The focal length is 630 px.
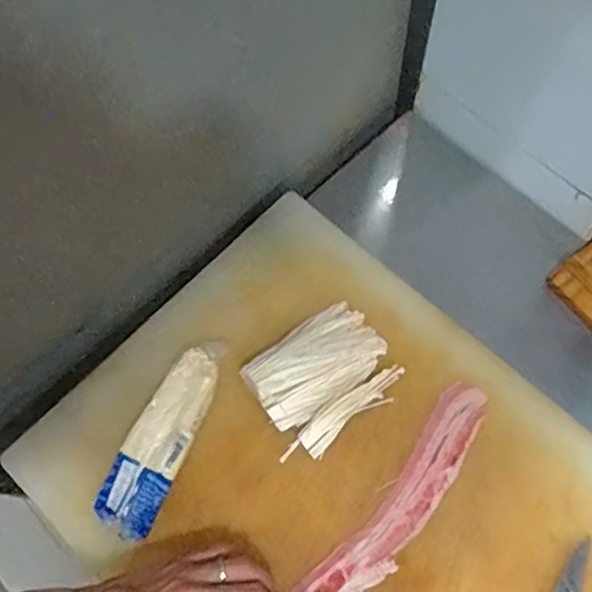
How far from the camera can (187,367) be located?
1.928 feet

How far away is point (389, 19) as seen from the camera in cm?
62.9

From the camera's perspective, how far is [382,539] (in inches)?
21.56

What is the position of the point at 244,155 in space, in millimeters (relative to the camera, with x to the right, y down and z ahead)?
(-50, -135, 612)

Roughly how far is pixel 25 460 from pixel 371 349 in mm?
336

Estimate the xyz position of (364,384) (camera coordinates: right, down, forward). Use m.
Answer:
(0.065, 0.083, 0.593)

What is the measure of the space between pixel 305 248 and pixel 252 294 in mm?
72

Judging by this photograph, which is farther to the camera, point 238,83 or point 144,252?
point 144,252

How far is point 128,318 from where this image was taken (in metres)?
0.64

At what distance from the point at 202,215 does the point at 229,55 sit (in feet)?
0.54

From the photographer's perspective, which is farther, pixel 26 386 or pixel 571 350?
pixel 571 350

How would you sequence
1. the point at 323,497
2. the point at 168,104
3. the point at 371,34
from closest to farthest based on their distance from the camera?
the point at 168,104 < the point at 323,497 < the point at 371,34

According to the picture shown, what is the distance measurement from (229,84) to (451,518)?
0.42 metres

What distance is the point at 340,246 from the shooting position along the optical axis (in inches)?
25.46

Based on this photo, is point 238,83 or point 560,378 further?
point 560,378

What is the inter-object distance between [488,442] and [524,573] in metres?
0.11

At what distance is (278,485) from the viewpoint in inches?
22.38

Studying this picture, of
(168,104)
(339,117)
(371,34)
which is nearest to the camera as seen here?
(168,104)

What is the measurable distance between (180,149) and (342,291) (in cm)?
21.7

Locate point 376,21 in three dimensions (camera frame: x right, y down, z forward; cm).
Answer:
(7.8, -26.6, 61.6)

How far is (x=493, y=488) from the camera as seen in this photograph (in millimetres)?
561

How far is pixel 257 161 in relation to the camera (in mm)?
633

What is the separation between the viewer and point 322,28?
22.19 inches
